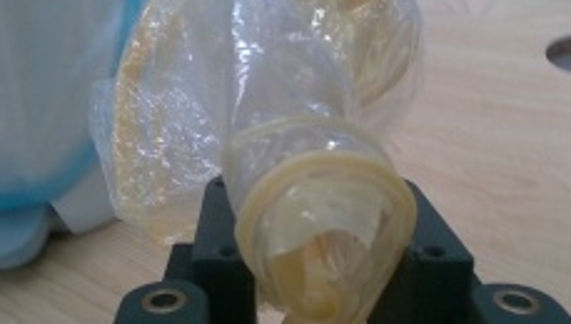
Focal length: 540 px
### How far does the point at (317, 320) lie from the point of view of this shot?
7.8 cm

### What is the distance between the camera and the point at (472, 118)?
33.1 cm

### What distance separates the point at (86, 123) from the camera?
26.0 cm

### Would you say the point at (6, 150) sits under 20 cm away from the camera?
no

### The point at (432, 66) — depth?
37.9 cm

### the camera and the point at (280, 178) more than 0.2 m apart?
no

